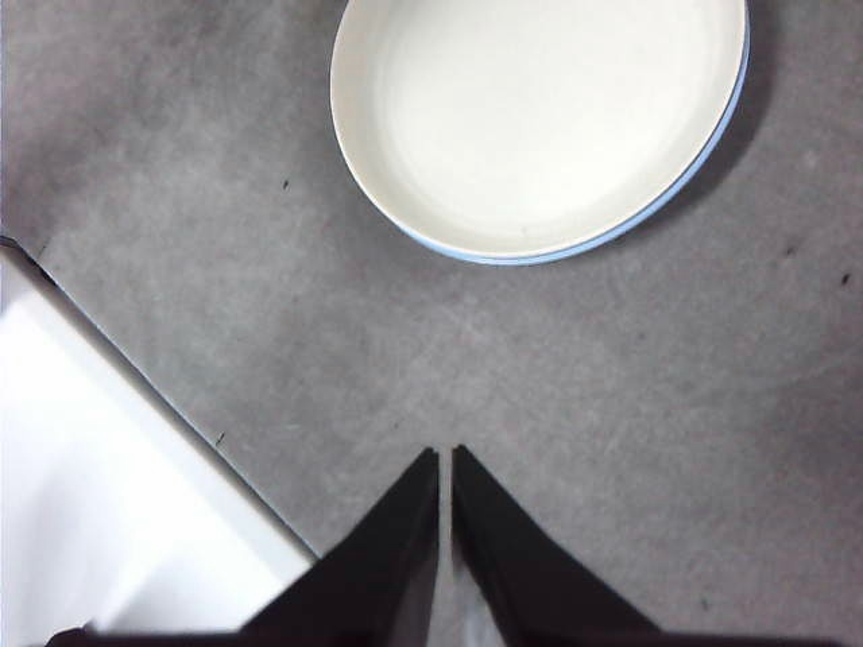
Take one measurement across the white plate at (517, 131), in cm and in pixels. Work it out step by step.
Physical size ≈ 19.5 cm
Edge pixels: (336, 131), (720, 131)
Size in pixels = 720 - 336 = 384 px
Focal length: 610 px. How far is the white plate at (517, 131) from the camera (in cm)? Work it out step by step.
Distance from the camera = focal length * physical size / size in pixels = 610 * 19.5 / 384 = 31.0 cm
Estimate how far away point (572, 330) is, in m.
0.30
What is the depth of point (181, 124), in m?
0.42
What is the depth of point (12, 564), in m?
0.39
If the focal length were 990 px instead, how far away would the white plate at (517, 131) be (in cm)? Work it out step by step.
Distance from the camera = focal length * physical size / size in pixels = 990 * 19.5 / 384 = 50.3 cm
